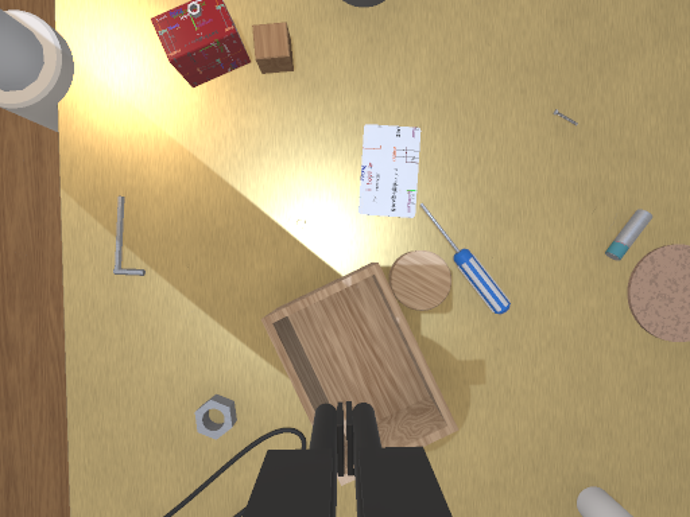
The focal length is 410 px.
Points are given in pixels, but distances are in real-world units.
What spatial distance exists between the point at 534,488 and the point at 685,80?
41.3 cm

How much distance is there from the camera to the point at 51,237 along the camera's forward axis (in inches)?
40.21

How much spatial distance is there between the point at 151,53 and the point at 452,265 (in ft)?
1.151

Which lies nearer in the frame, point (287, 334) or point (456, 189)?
point (287, 334)

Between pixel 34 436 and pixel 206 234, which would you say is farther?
pixel 34 436

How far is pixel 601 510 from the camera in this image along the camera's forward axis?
1.187 feet

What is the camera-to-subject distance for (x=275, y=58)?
14.44 inches

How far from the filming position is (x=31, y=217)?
1022mm

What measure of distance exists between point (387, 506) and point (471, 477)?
0.356m

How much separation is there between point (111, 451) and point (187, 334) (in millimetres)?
134

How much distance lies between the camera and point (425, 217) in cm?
39.4

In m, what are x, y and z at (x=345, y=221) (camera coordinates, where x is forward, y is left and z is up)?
(0.395, -0.001, 0.035)

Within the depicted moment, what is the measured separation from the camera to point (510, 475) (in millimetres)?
394

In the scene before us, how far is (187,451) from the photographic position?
395mm

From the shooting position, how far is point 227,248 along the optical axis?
1.296 ft

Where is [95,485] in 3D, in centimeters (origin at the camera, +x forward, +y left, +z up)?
(39.6, 23.9, -21.7)
